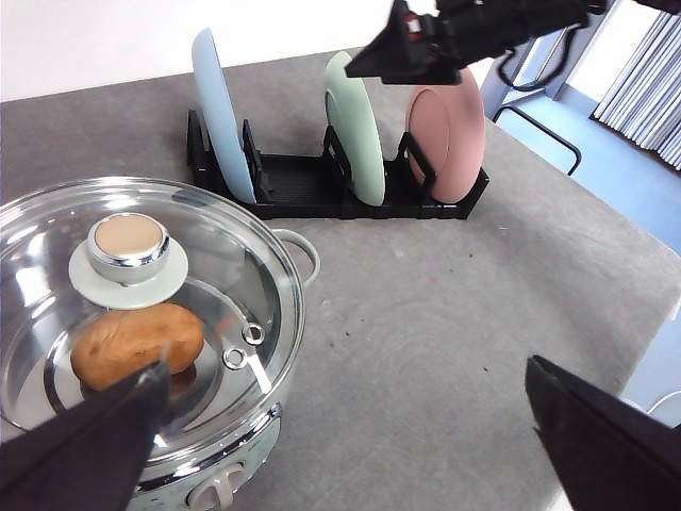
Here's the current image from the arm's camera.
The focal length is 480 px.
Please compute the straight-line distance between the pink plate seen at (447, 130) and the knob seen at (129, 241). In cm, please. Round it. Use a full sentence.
Measured point to point, the pink plate seen at (447, 130) and the knob seen at (129, 241) are 44 cm apart.
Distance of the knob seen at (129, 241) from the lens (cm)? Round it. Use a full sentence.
From where the picture was taken, the knob seen at (129, 241) is about 30 cm away.
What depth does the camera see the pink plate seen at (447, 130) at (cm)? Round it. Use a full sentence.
In this image, the depth of the pink plate seen at (447, 130) is roughly 62 cm.
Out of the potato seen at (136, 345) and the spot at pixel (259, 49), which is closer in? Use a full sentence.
The potato seen at (136, 345) and the spot at pixel (259, 49) differ in depth, and the closer of them is the potato seen at (136, 345).
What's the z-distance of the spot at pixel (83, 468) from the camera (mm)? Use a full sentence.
The distance from the camera to the spot at pixel (83, 468) is 84 mm.
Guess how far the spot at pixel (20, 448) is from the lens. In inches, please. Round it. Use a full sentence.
Looking through the camera, the spot at pixel (20, 448) is about 3 in away.
